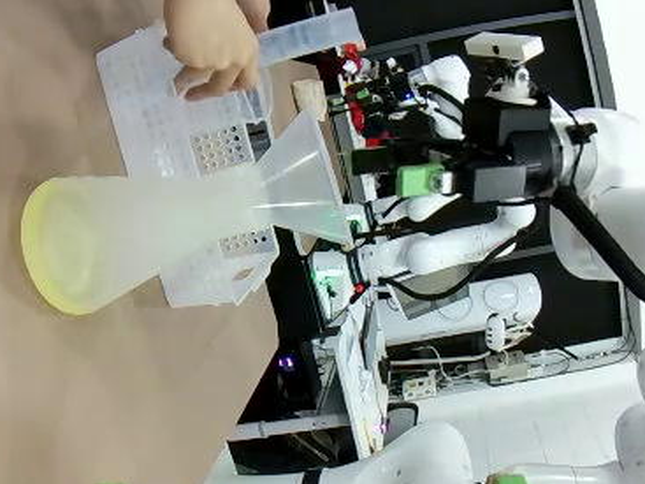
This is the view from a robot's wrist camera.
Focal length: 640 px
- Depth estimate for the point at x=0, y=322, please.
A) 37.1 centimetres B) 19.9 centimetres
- A) 37.1 centimetres
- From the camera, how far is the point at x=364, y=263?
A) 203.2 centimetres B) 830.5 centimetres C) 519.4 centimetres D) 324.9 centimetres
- A) 203.2 centimetres
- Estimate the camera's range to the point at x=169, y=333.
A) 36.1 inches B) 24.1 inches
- B) 24.1 inches
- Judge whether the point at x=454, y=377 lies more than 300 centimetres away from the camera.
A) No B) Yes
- B) Yes
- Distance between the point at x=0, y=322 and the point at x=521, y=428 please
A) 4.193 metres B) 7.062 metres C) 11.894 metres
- A) 4.193 metres
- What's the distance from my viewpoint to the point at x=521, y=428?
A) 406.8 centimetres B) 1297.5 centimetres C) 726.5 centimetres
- A) 406.8 centimetres
